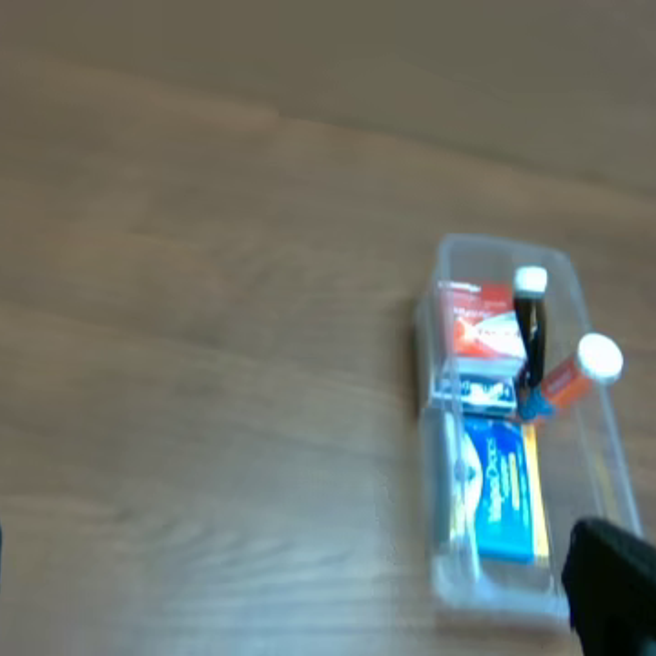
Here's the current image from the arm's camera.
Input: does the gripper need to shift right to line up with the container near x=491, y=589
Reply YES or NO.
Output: YES.
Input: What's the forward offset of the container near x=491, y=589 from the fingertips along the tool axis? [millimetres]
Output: 216
